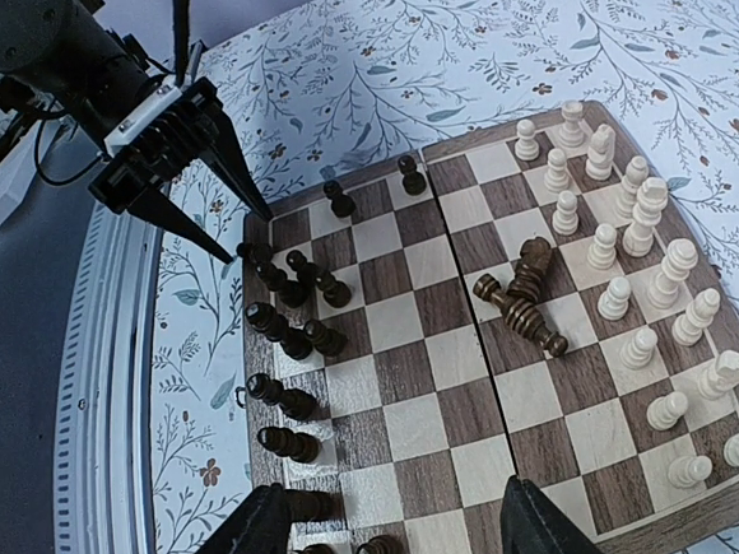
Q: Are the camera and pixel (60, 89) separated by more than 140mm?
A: Yep
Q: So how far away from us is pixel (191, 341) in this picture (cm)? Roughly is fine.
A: About 32cm
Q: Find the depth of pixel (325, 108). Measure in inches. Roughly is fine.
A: About 16in
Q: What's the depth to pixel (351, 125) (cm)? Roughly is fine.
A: About 38cm
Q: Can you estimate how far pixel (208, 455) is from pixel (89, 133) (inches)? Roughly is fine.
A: About 9in
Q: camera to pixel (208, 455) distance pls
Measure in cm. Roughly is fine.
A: About 27cm
